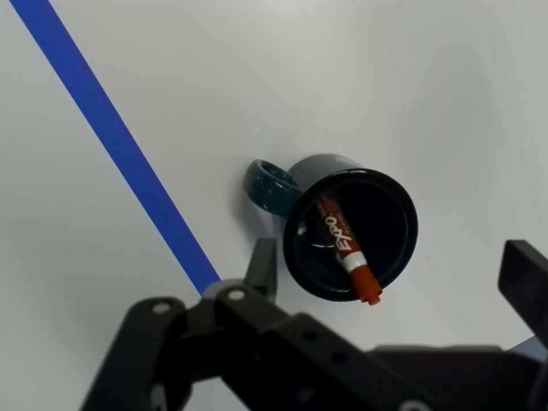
Operator: distance camera the spot at pixel (403, 276)
Answer in a sentence.
Robot: The depth of the spot at pixel (403, 276) is 42.5 centimeters.
Operator: From this vantage point, how far off is the reddish-orange marker seen at (342, 237)? Answer in a sentence.
Robot: From the look of it, the reddish-orange marker seen at (342, 237) is 31.7 centimeters from the camera.
Operator: How far apart, point to point, are the spot at pixel (195, 281) and the reddish-orange marker seen at (342, 237)? Answer in a sentence.
Robot: The distance separating the spot at pixel (195, 281) and the reddish-orange marker seen at (342, 237) is roughly 15.8 centimeters.
Operator: Does the spot at pixel (152, 340) fall at a range of less than 7.5 centimeters from the camera? (yes/no)
Robot: No
Operator: How do the spot at pixel (279, 209) and the spot at pixel (19, 128) compare, which is closer to the camera? Answer in a sentence.
Robot: When the spot at pixel (279, 209) and the spot at pixel (19, 128) are compared by distance to the camera, the closer is the spot at pixel (279, 209).
Operator: Give an estimate of the distance between the spot at pixel (403, 276) and the spot at pixel (273, 61). Answer in a sentence.
Robot: In the real scene, the spot at pixel (403, 276) and the spot at pixel (273, 61) are separated by 24.7 centimeters, point to point.
Operator: depth of the spot at pixel (273, 61)
Answer in a sentence.
Robot: The distance between the lens and the spot at pixel (273, 61) is 35.2 centimeters.
